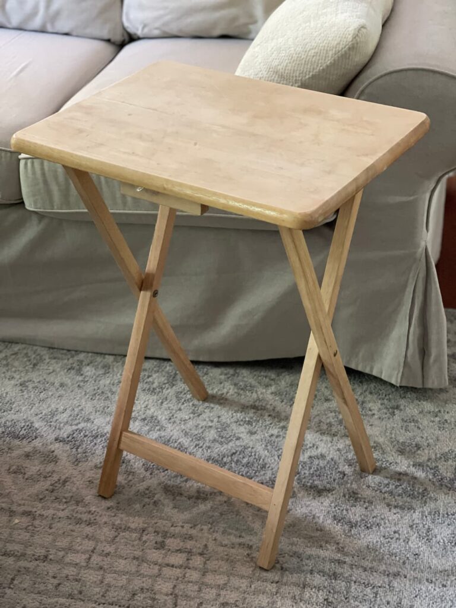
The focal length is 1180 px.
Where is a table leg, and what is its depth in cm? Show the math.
Location: (312, 380)
Edge pixels: (269, 566), (360, 192)
Size in pixels = √((360 - 269)² + (566 - 192)²) = 385 px
True size ≈ 54.0 cm
Distance = focal length × true size / size in pixels = 1180 × 54.0 / 385 = 165.5 cm
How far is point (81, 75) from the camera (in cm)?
226.8
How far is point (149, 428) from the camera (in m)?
1.962
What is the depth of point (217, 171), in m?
1.453
